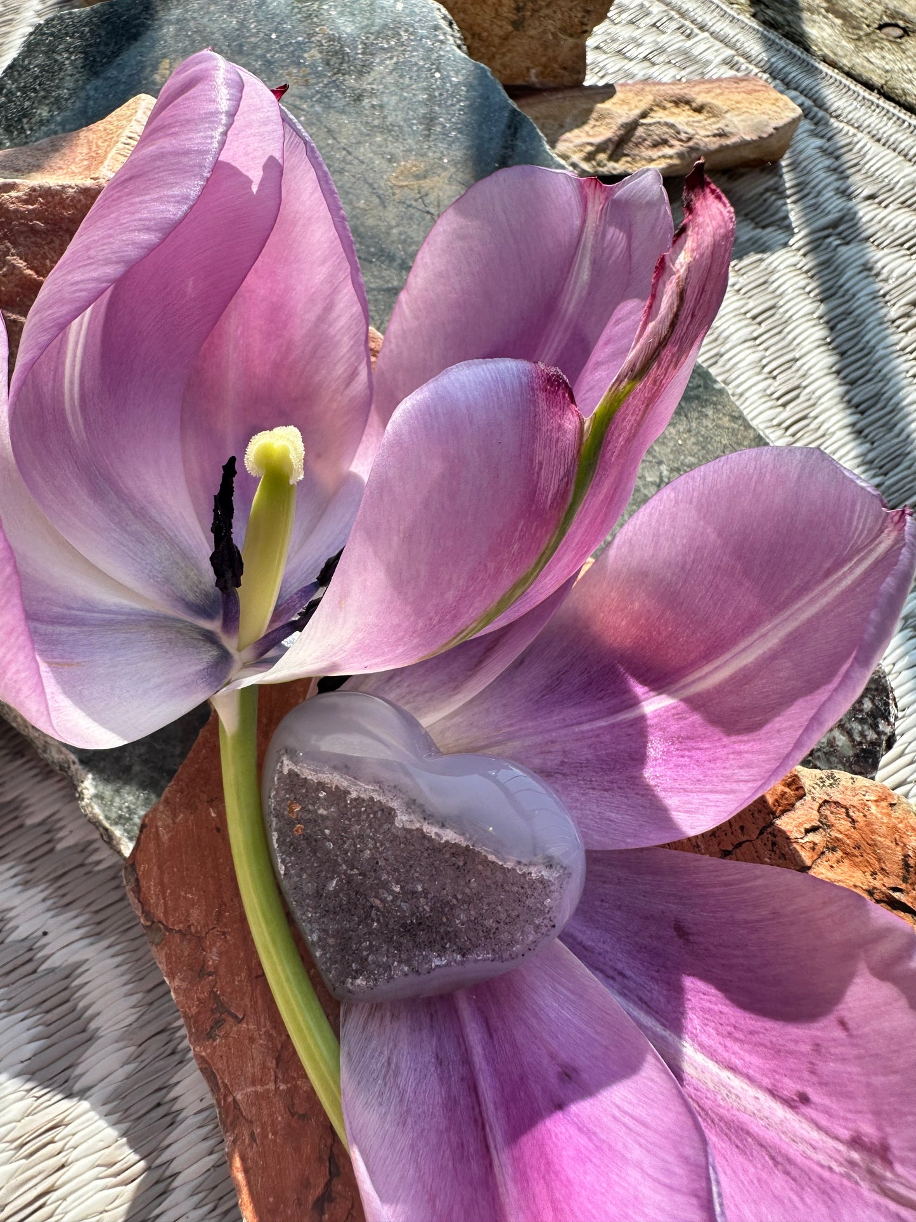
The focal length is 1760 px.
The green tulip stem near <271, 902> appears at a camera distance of 19.8 centimeters.
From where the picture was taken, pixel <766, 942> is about 19.6 centimeters away.
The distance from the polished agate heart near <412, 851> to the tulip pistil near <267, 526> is 4.0 centimeters.
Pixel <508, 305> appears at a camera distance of 21.5 centimeters.
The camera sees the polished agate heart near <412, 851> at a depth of 19.1 centimeters.
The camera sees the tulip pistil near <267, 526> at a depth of 19.8 centimeters.
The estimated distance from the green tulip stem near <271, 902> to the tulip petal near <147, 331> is 6.6 centimeters.
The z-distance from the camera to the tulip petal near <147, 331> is 20.0 centimeters.
